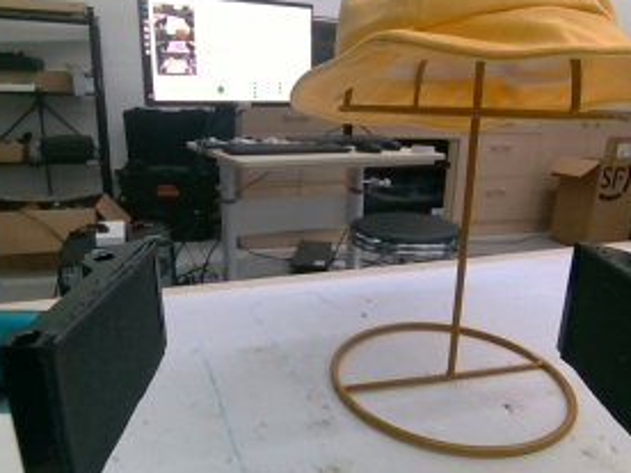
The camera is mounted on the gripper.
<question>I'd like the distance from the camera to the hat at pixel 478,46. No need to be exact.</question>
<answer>It's about 0.2 m away.</answer>
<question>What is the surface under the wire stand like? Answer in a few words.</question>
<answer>A white, slightly marked tabletop</answer>
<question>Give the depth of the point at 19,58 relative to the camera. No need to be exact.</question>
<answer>It's about 2.7 m away.</answer>
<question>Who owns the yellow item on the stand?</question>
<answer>I can't tell from the photo who owns it.</answer>
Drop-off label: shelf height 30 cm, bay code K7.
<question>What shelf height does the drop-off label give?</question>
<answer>The label gives a shelf height of 30 cm.</answer>
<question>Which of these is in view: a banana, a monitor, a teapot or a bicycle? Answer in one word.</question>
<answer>Monitor</answer>
